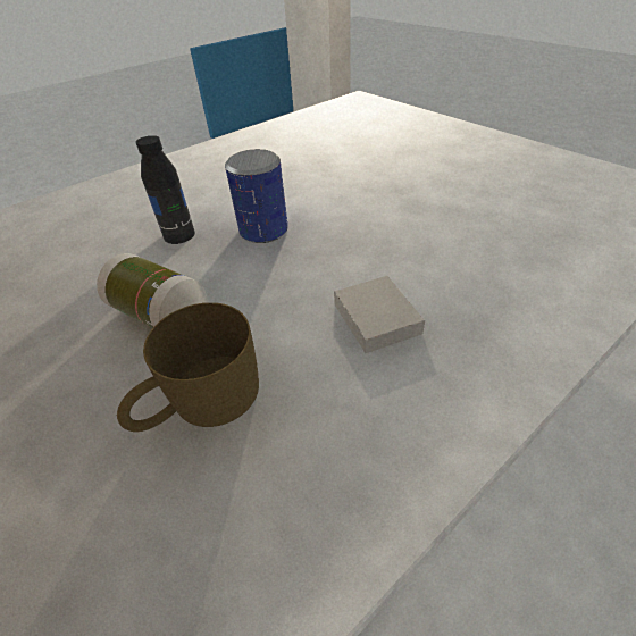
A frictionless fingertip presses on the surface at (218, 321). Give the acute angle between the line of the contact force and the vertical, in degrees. Approximately 89 deg
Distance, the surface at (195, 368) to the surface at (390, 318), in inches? Approximately 8.4 inches
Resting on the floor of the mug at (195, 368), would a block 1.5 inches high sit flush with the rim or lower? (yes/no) Yes
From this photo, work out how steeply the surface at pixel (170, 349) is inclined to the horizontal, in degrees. Approximately 88 deg
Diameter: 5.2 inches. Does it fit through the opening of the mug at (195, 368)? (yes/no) No
